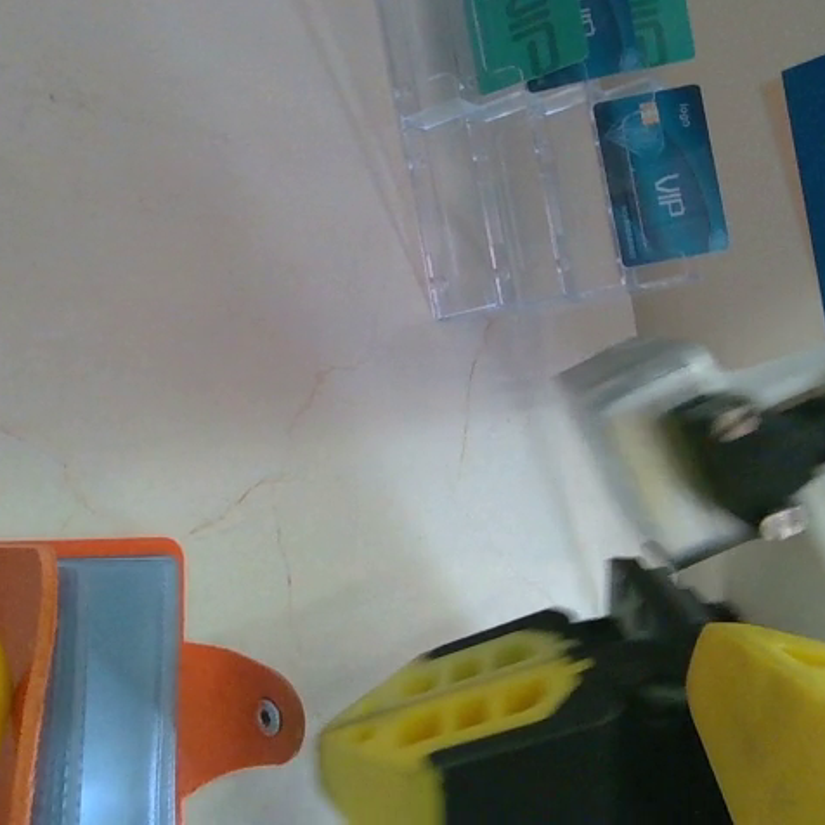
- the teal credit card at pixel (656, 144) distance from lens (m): 0.340
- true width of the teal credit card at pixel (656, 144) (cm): 5.2
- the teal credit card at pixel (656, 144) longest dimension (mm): 83
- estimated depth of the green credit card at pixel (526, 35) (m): 0.337
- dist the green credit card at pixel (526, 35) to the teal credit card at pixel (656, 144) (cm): 8.5
